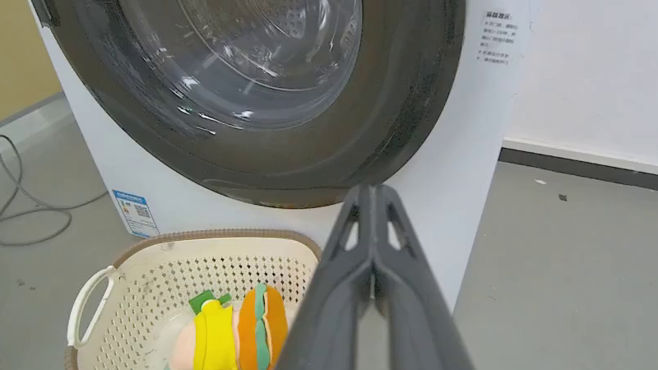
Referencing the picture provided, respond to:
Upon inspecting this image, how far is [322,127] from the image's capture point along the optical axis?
46.8cm

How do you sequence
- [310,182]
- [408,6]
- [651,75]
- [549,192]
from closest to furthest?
[408,6]
[310,182]
[651,75]
[549,192]

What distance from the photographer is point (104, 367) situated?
0.52 m

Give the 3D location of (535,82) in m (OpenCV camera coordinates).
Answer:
(0.456, -0.227, 0.851)

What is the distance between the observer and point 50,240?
842 mm

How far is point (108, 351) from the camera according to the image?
54.2 cm

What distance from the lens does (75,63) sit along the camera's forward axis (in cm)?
52.4

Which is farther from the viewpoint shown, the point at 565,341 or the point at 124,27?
the point at 565,341

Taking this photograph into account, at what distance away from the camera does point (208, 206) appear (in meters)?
0.66

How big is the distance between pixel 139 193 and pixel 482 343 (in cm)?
61.4

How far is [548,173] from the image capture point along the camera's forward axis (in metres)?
0.96

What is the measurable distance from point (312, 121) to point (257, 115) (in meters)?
0.09

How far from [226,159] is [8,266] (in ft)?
1.85

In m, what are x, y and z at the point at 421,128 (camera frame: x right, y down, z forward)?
(0.089, -0.054, 0.384)

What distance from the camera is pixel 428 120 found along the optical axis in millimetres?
375

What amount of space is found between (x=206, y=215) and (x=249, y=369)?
0.25 meters

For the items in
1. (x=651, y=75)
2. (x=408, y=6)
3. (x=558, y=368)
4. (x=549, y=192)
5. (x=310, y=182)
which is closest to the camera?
(x=408, y=6)

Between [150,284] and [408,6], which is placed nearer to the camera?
[408,6]

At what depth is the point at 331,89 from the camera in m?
0.47

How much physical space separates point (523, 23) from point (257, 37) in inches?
12.01

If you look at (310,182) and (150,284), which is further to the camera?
(150,284)

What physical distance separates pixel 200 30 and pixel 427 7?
0.31 meters

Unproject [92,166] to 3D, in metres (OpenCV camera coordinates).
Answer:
(-0.584, -0.046, 1.040)
